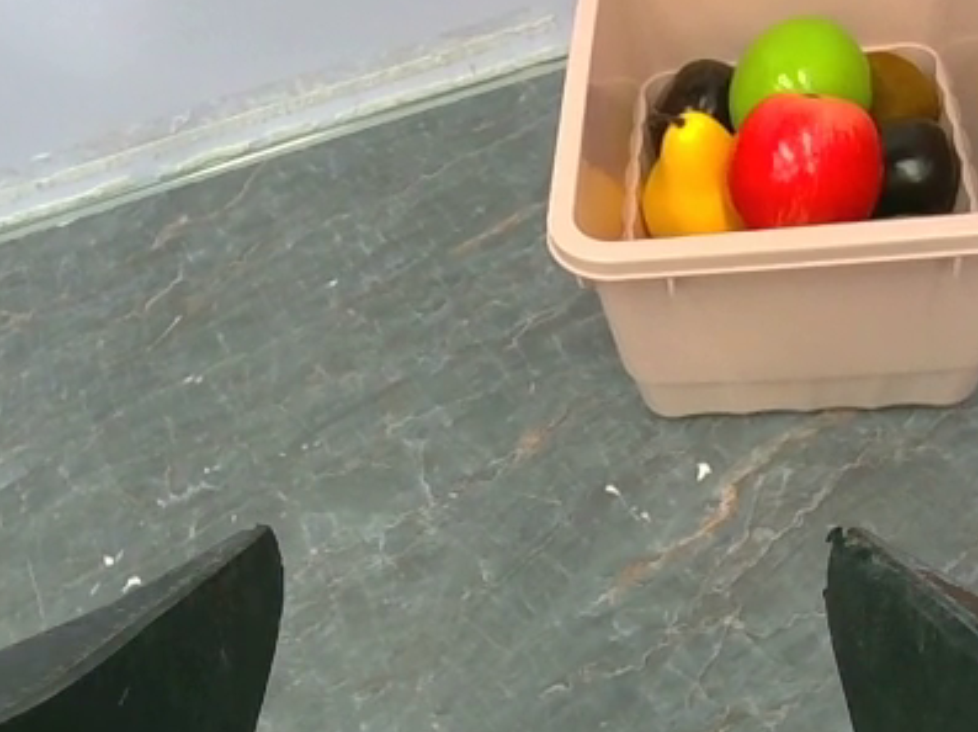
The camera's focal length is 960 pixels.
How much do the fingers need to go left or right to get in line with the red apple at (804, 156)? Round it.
12cm to the right
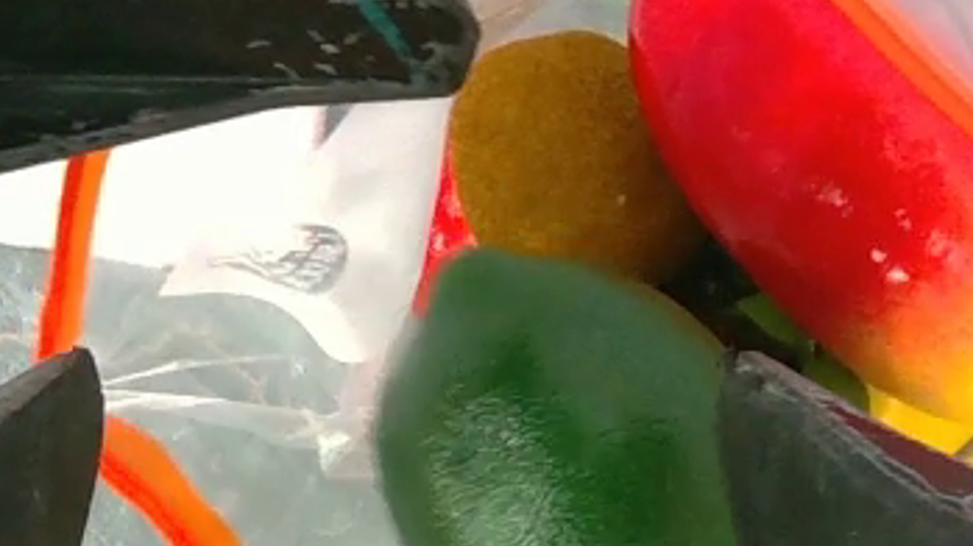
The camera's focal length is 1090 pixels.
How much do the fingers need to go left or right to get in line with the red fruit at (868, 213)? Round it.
8cm to the right
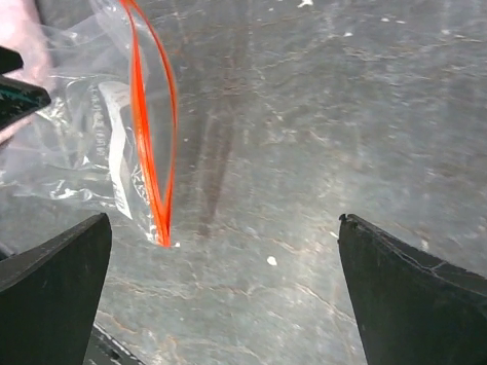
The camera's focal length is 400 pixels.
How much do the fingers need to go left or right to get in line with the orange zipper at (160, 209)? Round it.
5cm to the left
